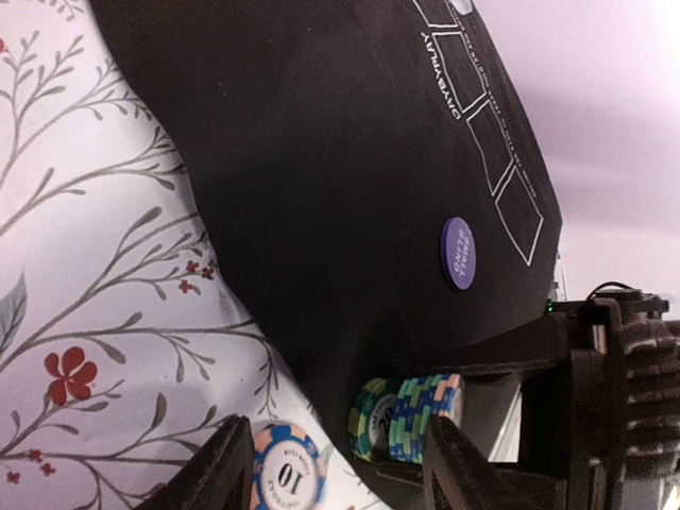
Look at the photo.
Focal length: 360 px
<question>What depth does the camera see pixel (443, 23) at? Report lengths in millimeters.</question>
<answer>274 mm</answer>
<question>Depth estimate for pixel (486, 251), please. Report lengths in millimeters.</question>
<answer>259 mm</answer>
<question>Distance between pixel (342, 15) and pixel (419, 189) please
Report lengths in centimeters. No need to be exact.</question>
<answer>11 cm</answer>
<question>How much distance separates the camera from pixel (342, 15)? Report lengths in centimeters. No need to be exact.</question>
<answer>16 cm</answer>
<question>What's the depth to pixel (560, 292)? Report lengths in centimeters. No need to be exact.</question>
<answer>53 cm</answer>
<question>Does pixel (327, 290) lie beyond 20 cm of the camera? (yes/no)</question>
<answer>No</answer>
